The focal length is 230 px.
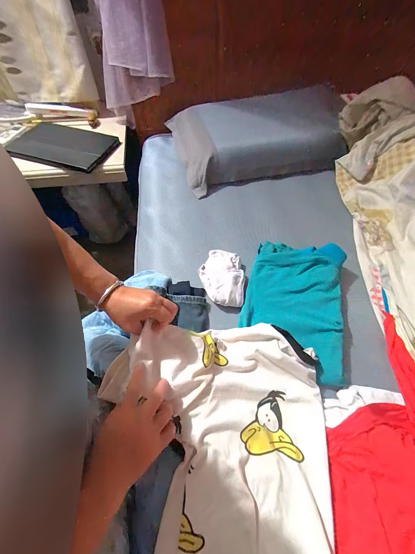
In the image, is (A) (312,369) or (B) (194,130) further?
(B) (194,130)

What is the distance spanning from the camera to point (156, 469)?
14.23 inches

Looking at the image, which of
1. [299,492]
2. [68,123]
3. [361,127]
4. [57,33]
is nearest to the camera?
[299,492]

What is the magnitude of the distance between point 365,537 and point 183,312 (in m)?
0.42

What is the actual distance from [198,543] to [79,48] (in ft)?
4.45

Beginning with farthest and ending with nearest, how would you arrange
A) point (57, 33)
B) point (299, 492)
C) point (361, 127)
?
point (57, 33)
point (361, 127)
point (299, 492)

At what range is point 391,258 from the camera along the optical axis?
567 mm

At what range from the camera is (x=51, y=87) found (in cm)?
94.7

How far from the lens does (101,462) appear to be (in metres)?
0.31

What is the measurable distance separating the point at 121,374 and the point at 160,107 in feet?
3.31

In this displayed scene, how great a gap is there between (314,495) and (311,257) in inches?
17.33

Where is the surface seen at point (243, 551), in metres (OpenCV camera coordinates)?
(0.048, 0.361, 0.305)

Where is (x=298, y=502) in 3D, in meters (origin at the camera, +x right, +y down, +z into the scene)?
(0.131, 0.323, 0.332)

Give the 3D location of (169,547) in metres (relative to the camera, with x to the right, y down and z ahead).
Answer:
(-0.051, 0.367, 0.314)

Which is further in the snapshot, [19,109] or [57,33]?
[19,109]

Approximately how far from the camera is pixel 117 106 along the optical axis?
93.4cm

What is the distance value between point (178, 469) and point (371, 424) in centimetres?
31.0

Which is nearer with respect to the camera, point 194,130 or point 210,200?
point 210,200

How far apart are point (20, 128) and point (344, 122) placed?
1.18 m

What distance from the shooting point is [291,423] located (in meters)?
0.40

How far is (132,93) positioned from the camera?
886 mm

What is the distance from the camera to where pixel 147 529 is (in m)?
0.32

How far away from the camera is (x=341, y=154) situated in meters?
0.74
